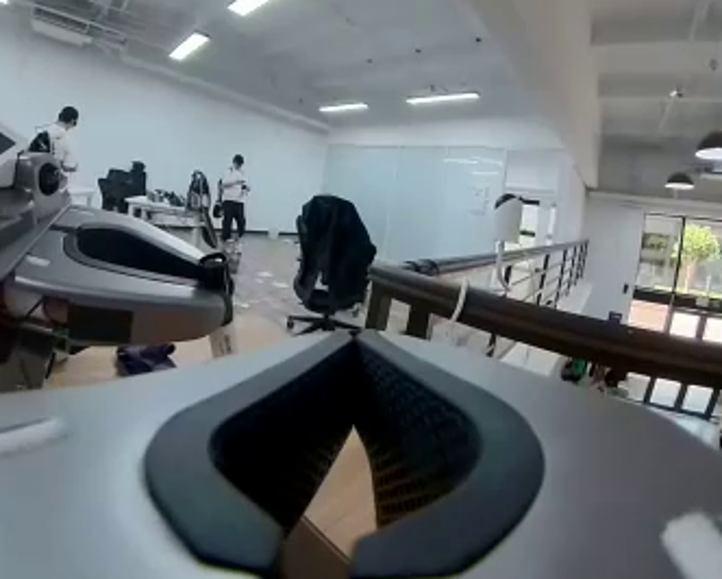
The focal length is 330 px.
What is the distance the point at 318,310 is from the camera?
2398mm

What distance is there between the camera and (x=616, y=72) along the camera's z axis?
3.092 metres

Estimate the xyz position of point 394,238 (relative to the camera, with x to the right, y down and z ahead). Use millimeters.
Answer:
(539, -797, 5203)

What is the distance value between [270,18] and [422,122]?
2883 mm

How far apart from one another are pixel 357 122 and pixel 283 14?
228.2 cm

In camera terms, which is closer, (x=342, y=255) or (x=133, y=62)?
(x=342, y=255)

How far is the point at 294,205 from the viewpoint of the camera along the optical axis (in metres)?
6.129

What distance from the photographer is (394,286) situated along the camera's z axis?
34.04 inches

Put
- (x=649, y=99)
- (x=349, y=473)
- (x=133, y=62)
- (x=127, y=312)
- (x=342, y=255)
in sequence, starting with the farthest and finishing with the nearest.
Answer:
1. (x=133, y=62)
2. (x=649, y=99)
3. (x=342, y=255)
4. (x=349, y=473)
5. (x=127, y=312)

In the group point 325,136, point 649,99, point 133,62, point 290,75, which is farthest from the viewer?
point 325,136

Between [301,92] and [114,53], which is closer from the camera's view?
[114,53]

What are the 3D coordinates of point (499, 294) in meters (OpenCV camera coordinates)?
(0.306, 0.022, 0.719)

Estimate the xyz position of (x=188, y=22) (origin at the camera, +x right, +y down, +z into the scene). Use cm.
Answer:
(-269.5, -375.0, 345.6)

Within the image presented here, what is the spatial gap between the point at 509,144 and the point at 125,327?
5264mm

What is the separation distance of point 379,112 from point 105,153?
4.573 m

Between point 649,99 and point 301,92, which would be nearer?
point 649,99

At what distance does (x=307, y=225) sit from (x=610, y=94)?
4598mm

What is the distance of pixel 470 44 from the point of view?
11.471 ft

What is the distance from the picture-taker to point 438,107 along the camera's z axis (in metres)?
4.620

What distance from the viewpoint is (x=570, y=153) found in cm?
334.1

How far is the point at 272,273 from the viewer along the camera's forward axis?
4243 mm

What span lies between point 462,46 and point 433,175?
200.4 centimetres

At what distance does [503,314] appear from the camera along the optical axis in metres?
0.688
